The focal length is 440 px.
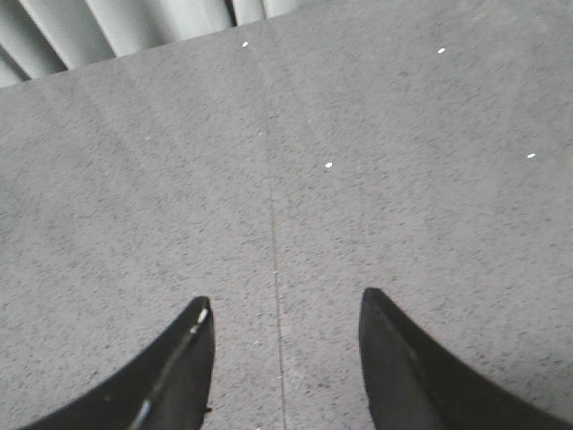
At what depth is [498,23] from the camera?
52.9 cm

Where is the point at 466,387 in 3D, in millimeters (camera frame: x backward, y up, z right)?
(-70, -29, 29)

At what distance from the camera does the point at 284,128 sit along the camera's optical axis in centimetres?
51.1

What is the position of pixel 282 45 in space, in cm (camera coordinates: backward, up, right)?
(-60.4, 21.7, -0.1)

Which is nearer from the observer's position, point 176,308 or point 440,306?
point 440,306

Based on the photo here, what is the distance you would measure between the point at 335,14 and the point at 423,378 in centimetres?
61.8

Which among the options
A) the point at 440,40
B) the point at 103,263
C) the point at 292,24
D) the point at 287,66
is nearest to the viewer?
the point at 103,263

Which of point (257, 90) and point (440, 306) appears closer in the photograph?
point (440, 306)

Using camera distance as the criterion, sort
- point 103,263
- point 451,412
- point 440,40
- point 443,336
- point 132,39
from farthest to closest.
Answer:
point 132,39
point 440,40
point 103,263
point 443,336
point 451,412

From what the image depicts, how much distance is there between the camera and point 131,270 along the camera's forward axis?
443mm

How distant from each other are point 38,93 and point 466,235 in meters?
0.632

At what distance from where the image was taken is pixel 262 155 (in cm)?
49.4

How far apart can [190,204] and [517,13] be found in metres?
0.446

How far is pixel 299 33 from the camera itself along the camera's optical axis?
2.000 feet

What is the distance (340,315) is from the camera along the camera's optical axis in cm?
36.7

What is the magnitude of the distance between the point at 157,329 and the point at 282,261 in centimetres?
12.8

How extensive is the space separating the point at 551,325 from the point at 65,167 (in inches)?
21.37

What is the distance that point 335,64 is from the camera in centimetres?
55.4

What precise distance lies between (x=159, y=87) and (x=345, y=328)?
0.425m

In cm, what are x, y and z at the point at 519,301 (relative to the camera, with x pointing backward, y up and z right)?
(-34.2, -7.4, 18.2)

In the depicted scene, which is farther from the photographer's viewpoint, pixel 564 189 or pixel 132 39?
pixel 132 39

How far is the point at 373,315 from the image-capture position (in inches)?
3.85

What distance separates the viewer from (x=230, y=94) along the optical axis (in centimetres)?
56.8
